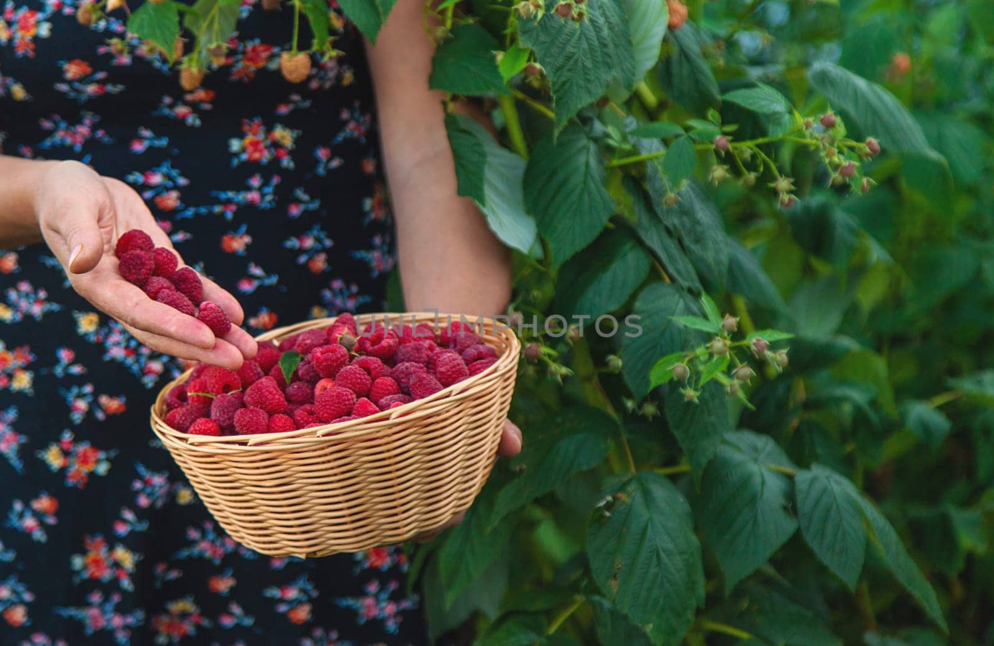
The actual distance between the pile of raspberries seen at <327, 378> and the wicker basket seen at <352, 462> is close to 8.8 cm.
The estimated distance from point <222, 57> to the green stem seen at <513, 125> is 21.3 cm.
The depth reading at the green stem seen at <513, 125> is 93.1 cm.
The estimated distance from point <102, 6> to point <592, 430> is 45.3 cm.
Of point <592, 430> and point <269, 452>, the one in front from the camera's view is point <269, 452>.
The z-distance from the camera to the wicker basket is 74.7 cm.
